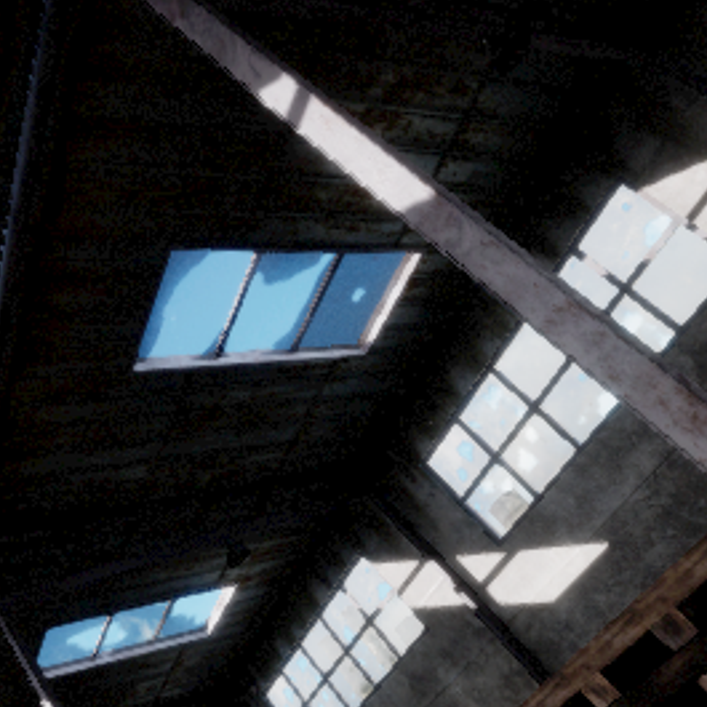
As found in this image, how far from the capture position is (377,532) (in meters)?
16.8

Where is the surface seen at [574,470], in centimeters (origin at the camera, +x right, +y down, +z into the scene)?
(325, 195, 1405)

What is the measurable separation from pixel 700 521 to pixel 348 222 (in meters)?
6.38

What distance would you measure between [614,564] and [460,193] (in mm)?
5982

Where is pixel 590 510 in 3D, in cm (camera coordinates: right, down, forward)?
(348, 255, 1392)

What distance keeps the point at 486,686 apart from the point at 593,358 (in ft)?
40.0

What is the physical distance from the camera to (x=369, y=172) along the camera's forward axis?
5.72m

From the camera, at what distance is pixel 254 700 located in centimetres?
1990

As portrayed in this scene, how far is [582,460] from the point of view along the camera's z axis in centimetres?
1396

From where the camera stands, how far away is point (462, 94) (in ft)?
39.6

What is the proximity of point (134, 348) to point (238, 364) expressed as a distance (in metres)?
1.91

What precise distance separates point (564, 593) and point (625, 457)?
2.48 metres

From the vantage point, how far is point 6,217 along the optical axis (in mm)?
8937

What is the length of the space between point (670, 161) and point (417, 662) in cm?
943

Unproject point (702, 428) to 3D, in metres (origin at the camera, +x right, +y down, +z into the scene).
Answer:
(1.60, 0.42, 4.52)

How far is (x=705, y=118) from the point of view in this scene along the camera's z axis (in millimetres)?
12642

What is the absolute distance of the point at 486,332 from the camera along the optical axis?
1489 cm

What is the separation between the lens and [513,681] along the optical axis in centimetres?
1502
